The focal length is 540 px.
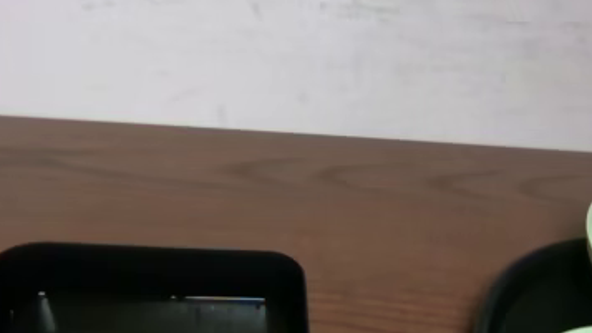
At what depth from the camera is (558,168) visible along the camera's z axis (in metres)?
0.575

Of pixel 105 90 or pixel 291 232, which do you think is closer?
pixel 291 232

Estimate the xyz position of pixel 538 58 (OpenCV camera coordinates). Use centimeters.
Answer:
(25.3, -11.2, 57.3)

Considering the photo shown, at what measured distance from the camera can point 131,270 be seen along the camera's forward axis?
340 mm

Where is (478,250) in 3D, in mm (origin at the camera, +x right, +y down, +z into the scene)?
(146, 68, 426)

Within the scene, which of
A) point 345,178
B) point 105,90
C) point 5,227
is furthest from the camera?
point 105,90

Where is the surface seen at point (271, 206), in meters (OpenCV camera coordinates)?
(-0.021, 0.035, 0.463)

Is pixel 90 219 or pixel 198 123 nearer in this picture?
pixel 90 219

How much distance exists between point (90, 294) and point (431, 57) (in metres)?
0.404

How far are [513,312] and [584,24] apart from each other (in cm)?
35.1

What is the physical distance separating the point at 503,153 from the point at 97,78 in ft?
1.458

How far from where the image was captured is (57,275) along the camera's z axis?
0.339 m

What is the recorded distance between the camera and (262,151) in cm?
55.5

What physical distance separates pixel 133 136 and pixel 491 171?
0.372m

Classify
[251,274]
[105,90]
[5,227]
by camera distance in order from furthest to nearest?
[105,90] → [5,227] → [251,274]

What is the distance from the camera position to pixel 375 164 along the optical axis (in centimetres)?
54.7

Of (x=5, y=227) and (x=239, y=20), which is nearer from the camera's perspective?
(x=5, y=227)

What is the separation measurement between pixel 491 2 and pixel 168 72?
33.2cm

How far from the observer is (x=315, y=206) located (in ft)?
1.536

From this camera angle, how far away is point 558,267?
39.1 centimetres

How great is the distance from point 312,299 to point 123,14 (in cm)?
34.7

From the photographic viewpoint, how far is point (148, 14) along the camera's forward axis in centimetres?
53.9

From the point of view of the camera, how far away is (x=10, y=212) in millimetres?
424
